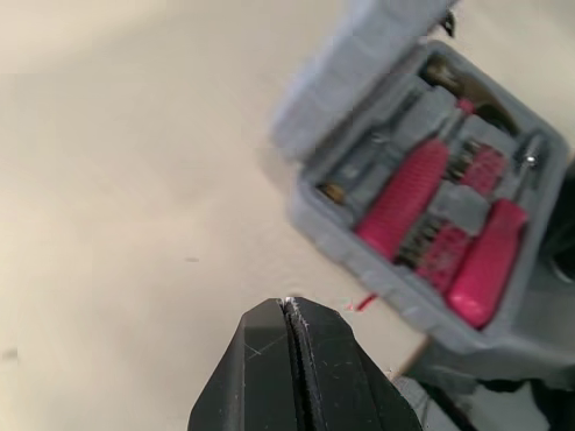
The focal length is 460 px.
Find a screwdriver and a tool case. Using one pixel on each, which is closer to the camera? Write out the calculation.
Screwdriver: pixel (412, 185), depth ≈ 23.5 cm
Tool case: pixel (319, 120), depth ≈ 19.1 cm
Comparison: 19.1 < 23.5
Answer: tool case
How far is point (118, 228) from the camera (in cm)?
18.2
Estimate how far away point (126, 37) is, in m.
0.228
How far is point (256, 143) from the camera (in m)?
0.225
